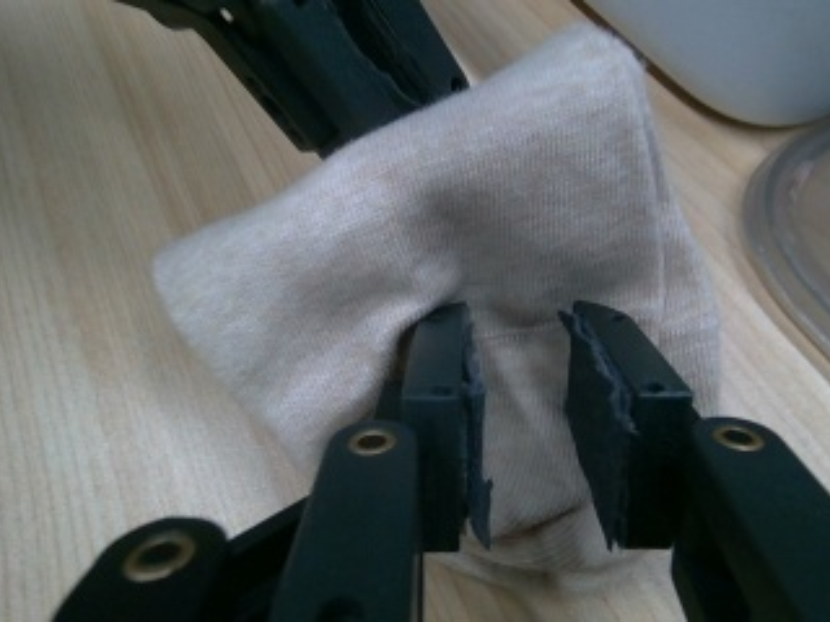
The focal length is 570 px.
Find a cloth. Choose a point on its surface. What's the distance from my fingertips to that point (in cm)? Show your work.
Where the fingertips would meet: at (515, 343), depth: about 11.2 cm
Cloth: at (494, 206), depth: about 8.7 cm
Ahead = object depth - fingertip depth = 8.7 - 11.2 = -2.5 cm
Right of the fingertips: about -0.5 cm
Down from the fingertips: about -2.3 cm
Total distance = sqrt(ahead^2 + right^2 + down^2) = sqrt((-2.5)^2 + (-0.5)^2 + (-2.3)^2) = 3.4 cm
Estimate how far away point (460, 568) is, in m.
0.105
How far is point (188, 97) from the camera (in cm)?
16.1
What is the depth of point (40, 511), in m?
0.109
